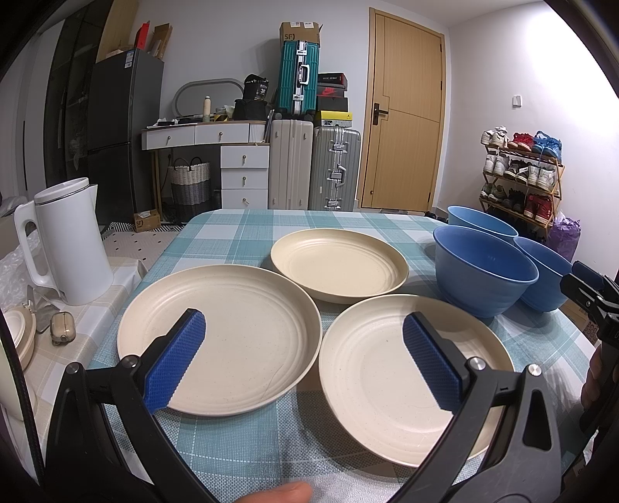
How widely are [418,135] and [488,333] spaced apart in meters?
2.915

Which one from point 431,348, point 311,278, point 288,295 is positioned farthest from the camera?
point 311,278

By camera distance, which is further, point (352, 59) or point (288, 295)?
point (352, 59)

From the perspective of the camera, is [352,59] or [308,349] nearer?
[308,349]

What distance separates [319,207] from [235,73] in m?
1.682

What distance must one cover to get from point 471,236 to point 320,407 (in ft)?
1.296

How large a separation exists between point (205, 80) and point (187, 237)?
2312 mm

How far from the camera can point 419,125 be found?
2.407m

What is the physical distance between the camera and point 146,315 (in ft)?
0.775

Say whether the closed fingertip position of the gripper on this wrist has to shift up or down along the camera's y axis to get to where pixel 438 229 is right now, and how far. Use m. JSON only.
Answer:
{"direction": "up", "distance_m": 0.055}

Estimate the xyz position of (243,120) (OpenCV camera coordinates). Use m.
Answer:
(-0.500, -1.013, 1.759)

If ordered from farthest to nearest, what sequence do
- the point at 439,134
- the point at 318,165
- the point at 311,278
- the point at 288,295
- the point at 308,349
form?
the point at 439,134, the point at 318,165, the point at 311,278, the point at 288,295, the point at 308,349

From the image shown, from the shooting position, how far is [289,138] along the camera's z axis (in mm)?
1819

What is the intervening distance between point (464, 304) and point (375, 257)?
207 millimetres

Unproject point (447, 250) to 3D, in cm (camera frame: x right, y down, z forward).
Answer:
(19.0, 1.2, 27.1)

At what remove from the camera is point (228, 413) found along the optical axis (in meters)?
0.136

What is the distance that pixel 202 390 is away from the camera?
0.576 ft

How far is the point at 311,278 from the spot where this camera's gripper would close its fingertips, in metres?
0.255

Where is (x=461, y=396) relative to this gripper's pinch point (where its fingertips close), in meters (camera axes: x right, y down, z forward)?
(0.055, 0.019, -0.076)

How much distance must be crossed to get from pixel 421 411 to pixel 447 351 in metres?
0.153

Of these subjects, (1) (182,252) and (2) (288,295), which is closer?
(2) (288,295)

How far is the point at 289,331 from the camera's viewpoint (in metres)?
0.264

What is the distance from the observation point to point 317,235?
48.8cm

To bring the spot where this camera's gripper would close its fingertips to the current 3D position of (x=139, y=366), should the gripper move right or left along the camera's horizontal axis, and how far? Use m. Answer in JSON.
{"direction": "left", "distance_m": 0.059}

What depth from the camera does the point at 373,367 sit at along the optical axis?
8.44 inches

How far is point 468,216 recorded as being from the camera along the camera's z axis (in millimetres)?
520

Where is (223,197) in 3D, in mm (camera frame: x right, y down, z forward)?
(-706, -391, 1982)
